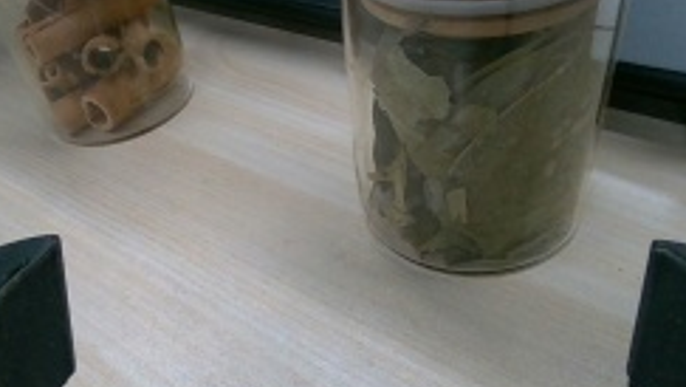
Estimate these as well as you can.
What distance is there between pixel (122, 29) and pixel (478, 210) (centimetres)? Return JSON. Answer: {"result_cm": 13.8}
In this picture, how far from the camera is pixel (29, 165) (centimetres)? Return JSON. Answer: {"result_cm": 22.6}
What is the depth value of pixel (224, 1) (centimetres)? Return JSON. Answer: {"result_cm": 30.4}
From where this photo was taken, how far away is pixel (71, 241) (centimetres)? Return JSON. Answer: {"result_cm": 19.0}
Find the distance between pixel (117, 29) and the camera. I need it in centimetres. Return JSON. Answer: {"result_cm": 20.8}
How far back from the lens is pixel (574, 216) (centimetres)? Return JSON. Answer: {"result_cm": 16.7}
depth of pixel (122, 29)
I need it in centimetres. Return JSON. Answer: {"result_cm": 20.9}
